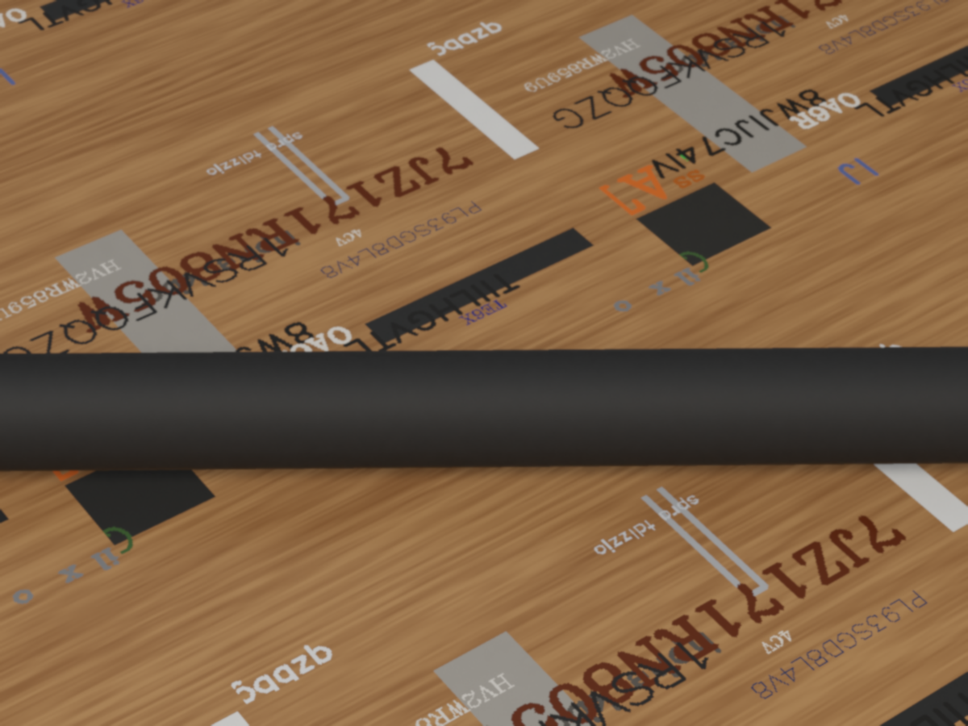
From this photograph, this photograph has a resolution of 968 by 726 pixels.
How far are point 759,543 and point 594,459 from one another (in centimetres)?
3.9

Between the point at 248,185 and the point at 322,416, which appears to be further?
the point at 248,185

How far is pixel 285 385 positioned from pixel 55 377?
1.88 inches

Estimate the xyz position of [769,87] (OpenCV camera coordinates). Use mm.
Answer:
(73, -70, 634)

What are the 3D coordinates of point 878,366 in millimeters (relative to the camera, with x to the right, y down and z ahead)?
(82, 1, 519)

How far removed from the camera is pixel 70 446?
1.687ft

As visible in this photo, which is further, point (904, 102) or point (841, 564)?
point (904, 102)

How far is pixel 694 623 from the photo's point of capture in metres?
0.500

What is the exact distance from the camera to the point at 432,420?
1.686ft

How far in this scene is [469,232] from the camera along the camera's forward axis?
590 millimetres

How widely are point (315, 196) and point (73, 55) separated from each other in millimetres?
87

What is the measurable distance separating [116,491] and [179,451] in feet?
0.065

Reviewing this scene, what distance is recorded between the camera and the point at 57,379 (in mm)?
514

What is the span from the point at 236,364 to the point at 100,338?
0.056 m

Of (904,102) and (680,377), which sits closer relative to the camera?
(680,377)

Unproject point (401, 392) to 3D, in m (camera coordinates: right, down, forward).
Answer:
(-0.017, 0.006, 0.514)

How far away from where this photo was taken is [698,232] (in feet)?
1.938

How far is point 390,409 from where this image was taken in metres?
0.514

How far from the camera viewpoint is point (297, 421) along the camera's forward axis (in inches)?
20.21

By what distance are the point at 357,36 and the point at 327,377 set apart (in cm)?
16.0

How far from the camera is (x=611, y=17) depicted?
656 mm
